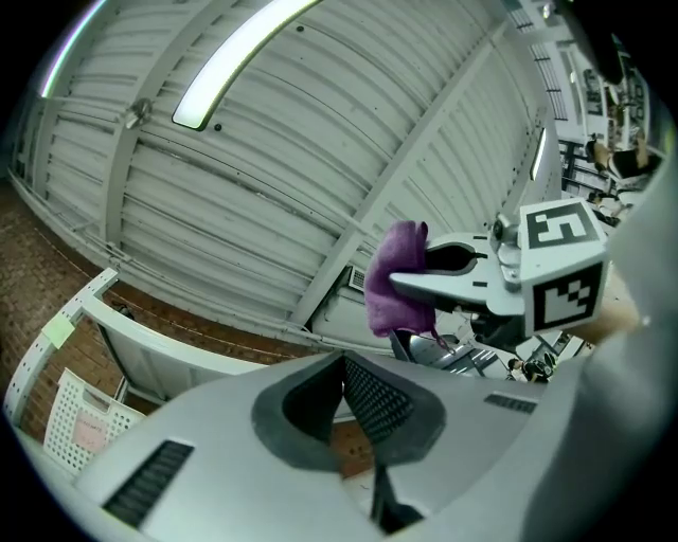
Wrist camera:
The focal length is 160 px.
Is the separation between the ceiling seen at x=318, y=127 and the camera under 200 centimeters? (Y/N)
Y

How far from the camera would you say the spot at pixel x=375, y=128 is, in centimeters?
Approx. 98 centimeters

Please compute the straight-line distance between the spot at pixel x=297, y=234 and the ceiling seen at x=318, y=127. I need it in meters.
Approx. 0.83 meters

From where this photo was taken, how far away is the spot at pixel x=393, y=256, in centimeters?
Approx. 16 centimeters

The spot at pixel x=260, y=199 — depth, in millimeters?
Approx. 1056 millimeters

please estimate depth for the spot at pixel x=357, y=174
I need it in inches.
Approx. 45 inches

